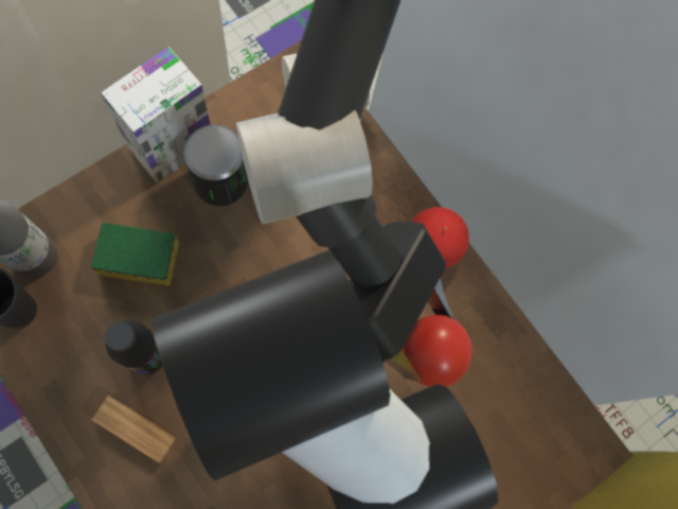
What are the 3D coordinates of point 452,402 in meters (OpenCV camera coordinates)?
(0.072, 0.094, 0.464)

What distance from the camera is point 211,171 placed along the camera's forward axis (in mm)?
896

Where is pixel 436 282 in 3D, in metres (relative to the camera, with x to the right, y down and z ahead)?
(0.094, 0.027, 0.702)

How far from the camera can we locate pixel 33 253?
0.888 metres

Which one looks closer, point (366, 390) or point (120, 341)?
point (366, 390)

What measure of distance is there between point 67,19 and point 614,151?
2.885 ft

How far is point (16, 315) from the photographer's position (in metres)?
0.873

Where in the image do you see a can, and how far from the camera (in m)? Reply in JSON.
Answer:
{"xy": [216, 164], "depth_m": 0.899}

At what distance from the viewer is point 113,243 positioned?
3.071ft

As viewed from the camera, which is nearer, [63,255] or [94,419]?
[94,419]

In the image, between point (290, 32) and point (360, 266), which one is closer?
point (360, 266)

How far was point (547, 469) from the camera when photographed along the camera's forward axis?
0.943 metres

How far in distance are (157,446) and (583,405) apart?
0.554 metres

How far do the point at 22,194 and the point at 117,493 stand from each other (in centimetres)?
90.6

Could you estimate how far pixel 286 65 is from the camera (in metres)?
0.891

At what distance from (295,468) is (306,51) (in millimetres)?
558

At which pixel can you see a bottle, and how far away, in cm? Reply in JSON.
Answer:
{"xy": [132, 347], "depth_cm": 80.3}

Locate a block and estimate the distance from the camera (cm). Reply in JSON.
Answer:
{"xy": [135, 428], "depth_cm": 90.1}

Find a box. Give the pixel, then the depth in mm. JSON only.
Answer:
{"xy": [158, 111], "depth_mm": 847}

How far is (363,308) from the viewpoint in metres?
0.648

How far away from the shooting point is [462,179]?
1375 millimetres
